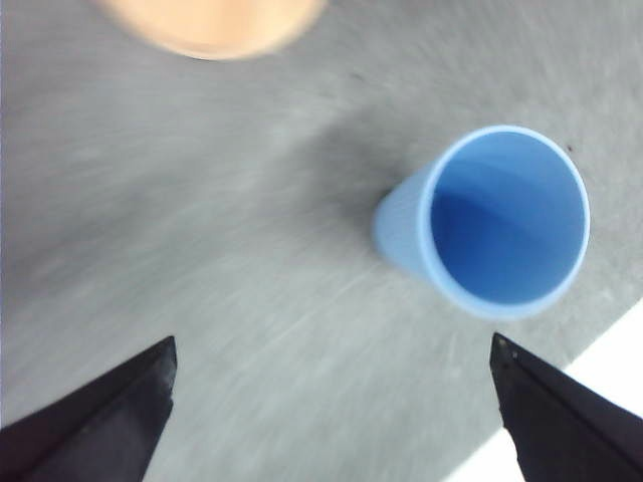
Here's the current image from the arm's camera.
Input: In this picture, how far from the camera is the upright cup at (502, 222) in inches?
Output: 10.2 inches.
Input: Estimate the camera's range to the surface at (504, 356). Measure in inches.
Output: 4.4 inches.
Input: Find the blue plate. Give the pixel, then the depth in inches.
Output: I can't spot any blue plate.
